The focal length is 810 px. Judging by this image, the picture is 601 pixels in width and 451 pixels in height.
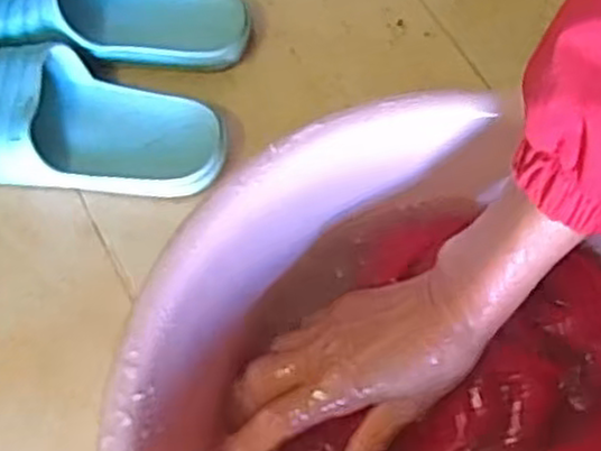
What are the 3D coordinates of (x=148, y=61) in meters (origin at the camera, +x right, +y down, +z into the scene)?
(-0.114, -0.124, 0.610)

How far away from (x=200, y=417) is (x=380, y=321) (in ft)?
0.387

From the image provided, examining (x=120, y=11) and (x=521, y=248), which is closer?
(x=521, y=248)

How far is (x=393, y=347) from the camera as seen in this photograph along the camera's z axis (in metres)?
0.424

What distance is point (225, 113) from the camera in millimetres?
607

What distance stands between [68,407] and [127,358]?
15.9cm

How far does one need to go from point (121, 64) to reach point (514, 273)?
13.91 inches

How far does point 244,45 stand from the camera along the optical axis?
612mm

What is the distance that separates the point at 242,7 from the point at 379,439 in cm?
33.5

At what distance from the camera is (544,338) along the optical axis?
0.466 meters

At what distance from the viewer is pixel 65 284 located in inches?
22.27

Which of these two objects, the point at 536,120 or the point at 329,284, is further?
the point at 329,284

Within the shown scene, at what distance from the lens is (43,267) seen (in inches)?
22.48

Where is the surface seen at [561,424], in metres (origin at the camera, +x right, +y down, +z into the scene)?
(0.144, 0.109, 0.449)

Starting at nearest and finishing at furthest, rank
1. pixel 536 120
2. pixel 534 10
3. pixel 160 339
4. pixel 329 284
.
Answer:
pixel 536 120 → pixel 160 339 → pixel 329 284 → pixel 534 10

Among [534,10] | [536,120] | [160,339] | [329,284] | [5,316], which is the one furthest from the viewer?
[534,10]

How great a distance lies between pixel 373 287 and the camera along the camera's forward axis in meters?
0.480

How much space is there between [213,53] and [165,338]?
26.2 cm

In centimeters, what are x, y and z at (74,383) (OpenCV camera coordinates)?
(-14.2, 9.8, 53.8)

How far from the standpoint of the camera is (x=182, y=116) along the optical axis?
0.578 meters

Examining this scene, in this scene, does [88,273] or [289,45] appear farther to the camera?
[289,45]

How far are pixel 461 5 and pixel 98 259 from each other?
0.337 m

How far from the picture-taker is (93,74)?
23.09 inches
